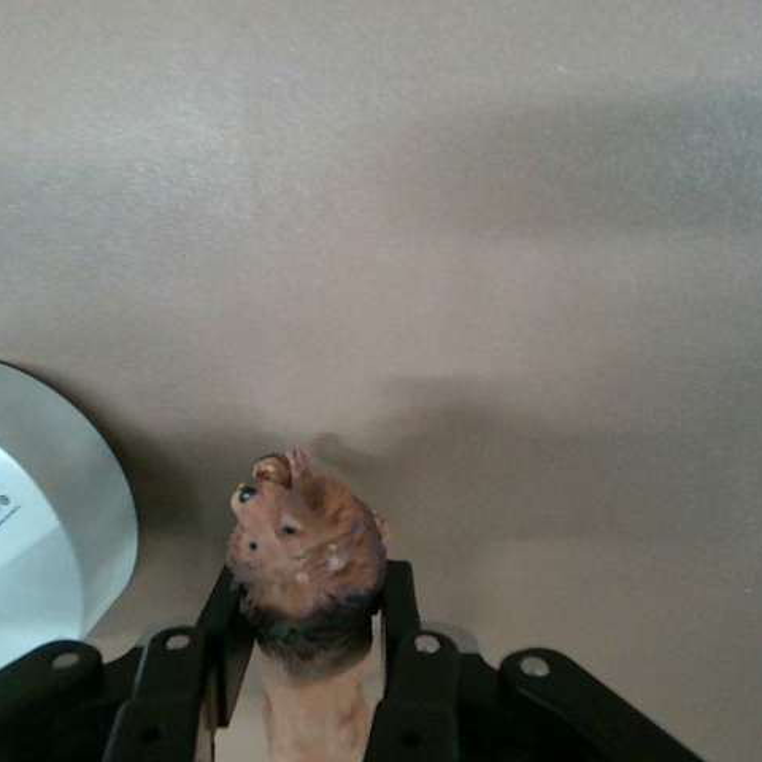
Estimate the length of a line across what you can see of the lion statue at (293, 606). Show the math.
True size ≈ 2.7 cm
Opposite edges: (240, 606), (370, 606)
Size in pixels = 370 - 240 = 130 px
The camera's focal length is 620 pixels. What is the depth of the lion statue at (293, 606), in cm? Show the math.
Depth = focal length * true size / size in pixels = 620 * 2.7 / 130 = 12.9 cm
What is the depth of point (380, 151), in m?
0.168
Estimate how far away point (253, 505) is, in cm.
12.0
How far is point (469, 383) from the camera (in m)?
0.187
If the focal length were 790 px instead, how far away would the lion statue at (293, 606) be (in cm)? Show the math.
Depth = focal length * true size / size in pixels = 790 * 2.7 / 130 = 16.4 cm
